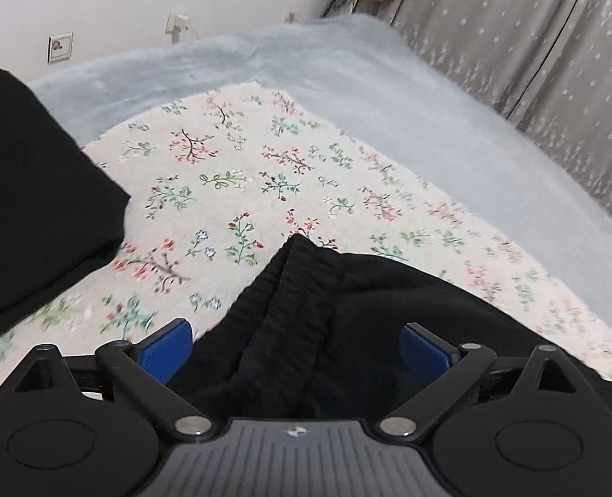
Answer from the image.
Q1. How far is the floral cloth at (238,178) from me, looking through this camera?
A1. 30.9 cm

Q2. how far is the floral cloth at (238,178) from the surface at (81,324) in real life
A2. 18.7 cm

Q3. camera to the surface at (379,117) distance pls
A3. 51.3 cm

Q4. camera to the surface at (319,55) distance pls
A4. 63.4 cm

Q5. Which is more close to camera, the surface at (466,47) or the surface at (489,210)?
A5. The surface at (489,210)

Q6. In this picture, how far from the camera is the surface at (42,135)?
A6. 23.1 cm

Q7. Can you tell how far the surface at (81,324) is from the camera?
A7. 18.3 cm

